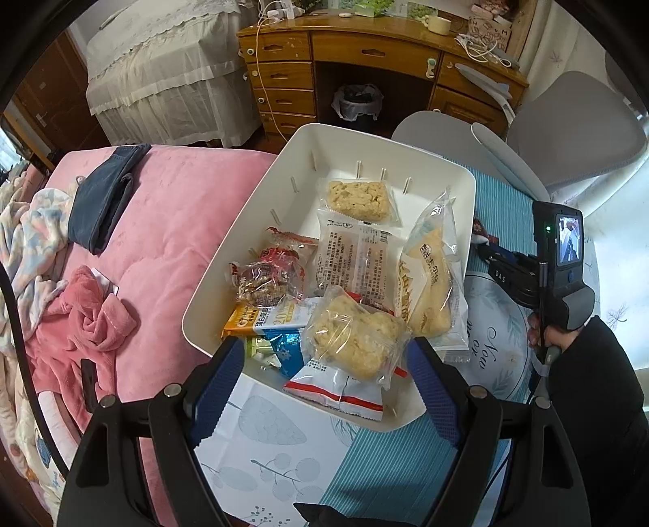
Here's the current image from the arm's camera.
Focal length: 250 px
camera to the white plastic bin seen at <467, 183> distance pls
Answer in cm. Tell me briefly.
The camera is 26.7 centimeters from the white plastic bin seen at <467, 183>.
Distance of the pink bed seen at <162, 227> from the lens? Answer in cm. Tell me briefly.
Close to 52.4 centimeters.
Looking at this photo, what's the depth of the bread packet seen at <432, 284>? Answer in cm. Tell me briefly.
20.1 centimeters, roughly.
